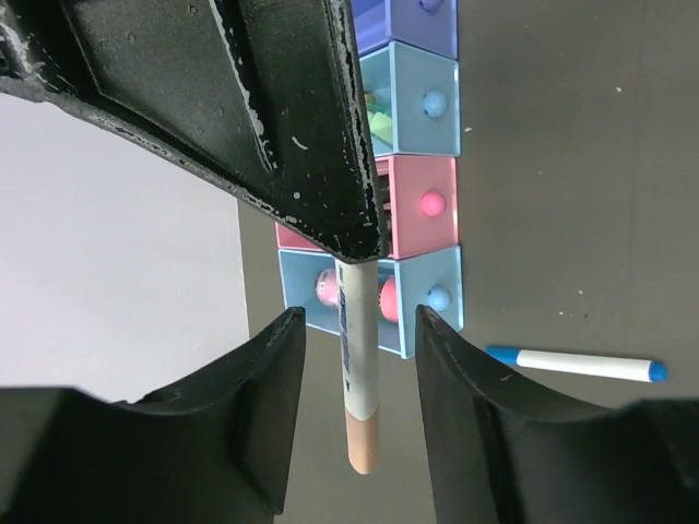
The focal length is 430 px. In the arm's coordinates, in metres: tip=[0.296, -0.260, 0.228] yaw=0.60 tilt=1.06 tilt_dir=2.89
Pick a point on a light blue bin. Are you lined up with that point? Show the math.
Light blue bin: pixel (411, 82)
Spot straight below the gripper: (601, 259)
Gap right in the picture ≈ -0.108 m
Gap up in the picture ≈ 0.121 m
Picture right, in the arm's axes = (cos(yaw), sin(yaw)) = (cos(0.60), sin(0.60)) = (0.825, 0.565)
Picture up, in the arm's axes = (-sin(yaw), cos(yaw)) = (-0.565, 0.825)
Move = gap right × picture right + gap up × picture up = -0.108 × (0.825, 0.565) + 0.121 × (-0.565, 0.825) = (-0.157, 0.039) m
Target = tip + move = (0.296, -0.260) + (-0.157, 0.039) = (0.139, -0.221) m
Distance to move = √((-0.157)² + 0.039²) = 0.162 m
Lined up (within 0.02 m)? 0.162 ≥ 0.02, so no
